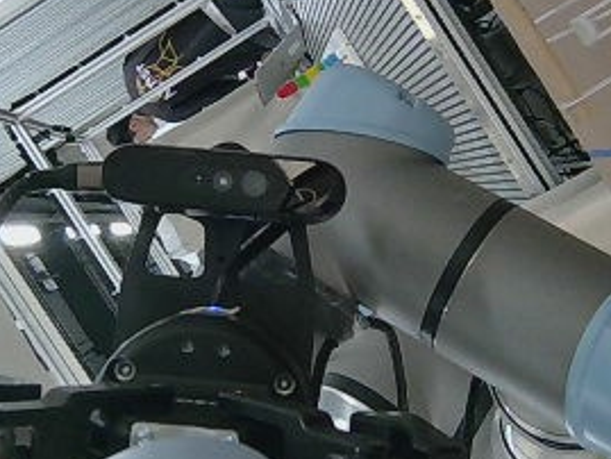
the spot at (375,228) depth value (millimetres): 470
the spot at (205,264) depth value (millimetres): 390
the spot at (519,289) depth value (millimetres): 451
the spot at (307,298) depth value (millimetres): 395
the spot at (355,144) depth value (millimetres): 483
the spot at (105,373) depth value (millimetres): 356
